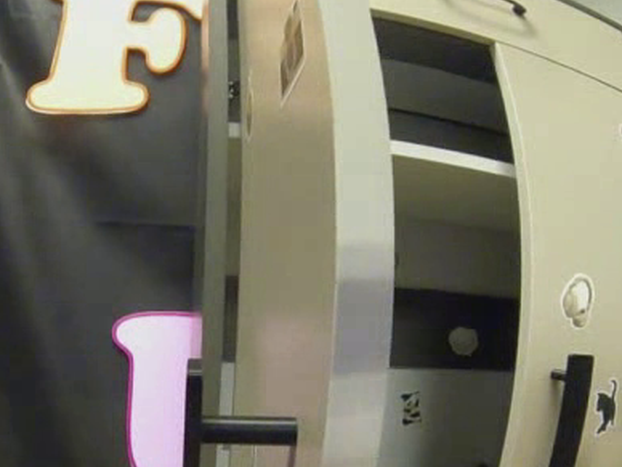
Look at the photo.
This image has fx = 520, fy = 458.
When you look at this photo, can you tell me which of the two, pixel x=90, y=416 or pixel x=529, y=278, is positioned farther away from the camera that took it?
It's pixel x=90, y=416.
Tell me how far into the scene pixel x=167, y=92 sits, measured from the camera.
27.3 in.
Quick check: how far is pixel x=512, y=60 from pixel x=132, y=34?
Approximately 20.4 in.
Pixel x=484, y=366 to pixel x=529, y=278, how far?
13.1 in or so.
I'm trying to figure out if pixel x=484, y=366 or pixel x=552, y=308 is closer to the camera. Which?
Pixel x=552, y=308 is nearer.
